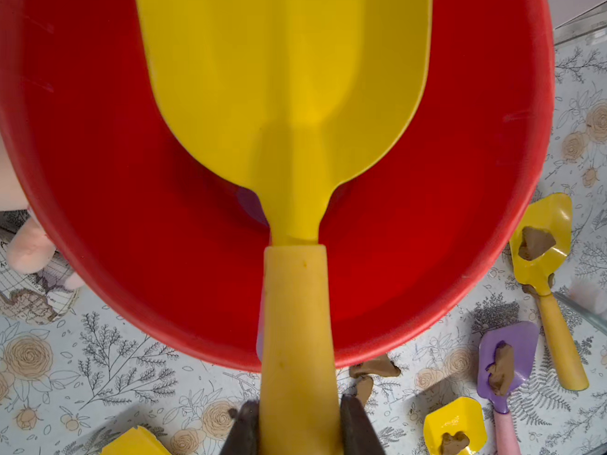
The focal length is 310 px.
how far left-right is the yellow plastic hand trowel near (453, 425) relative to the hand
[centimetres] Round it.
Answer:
18 right
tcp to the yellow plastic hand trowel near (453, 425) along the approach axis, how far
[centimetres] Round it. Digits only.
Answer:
16
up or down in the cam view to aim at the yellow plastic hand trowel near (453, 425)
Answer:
down
